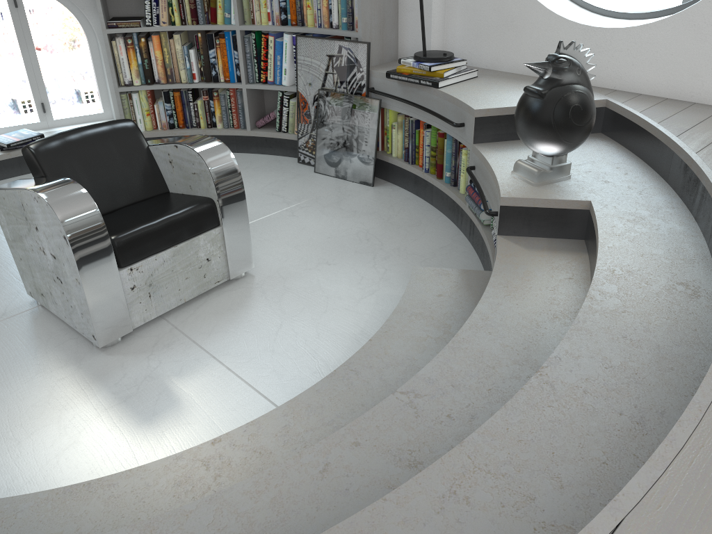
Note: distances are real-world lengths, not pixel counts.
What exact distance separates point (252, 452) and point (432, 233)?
1.85 meters

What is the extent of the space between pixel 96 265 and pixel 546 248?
1.75 meters

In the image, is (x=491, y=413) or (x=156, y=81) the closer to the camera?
(x=491, y=413)

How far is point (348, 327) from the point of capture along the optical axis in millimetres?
2597

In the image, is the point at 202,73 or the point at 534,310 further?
the point at 202,73

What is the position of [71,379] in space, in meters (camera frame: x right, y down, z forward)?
(-1.08, 0.50, 2.34)

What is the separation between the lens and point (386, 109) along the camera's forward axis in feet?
12.8

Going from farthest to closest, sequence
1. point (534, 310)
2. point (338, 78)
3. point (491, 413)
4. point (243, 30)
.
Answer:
point (243, 30)
point (338, 78)
point (534, 310)
point (491, 413)

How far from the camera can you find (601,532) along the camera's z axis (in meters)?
0.93

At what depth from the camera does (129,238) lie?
2.45 meters

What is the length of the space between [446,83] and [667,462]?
2662mm

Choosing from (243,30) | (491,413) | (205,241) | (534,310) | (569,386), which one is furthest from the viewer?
(243,30)

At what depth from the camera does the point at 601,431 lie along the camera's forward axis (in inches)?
53.0

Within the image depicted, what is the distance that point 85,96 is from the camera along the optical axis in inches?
1116

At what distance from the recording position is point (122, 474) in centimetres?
171

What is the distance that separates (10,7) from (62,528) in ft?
12.9

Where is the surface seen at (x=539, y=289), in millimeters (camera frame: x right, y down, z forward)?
(648, 145, 2180)

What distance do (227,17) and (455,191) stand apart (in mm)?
2053

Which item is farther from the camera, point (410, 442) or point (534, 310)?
point (534, 310)

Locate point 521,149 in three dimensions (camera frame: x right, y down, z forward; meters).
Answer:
(0.79, -0.47, 2.96)

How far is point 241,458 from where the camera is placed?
1755mm

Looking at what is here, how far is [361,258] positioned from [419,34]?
1617 millimetres

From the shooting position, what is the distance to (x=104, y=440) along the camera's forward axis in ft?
6.77
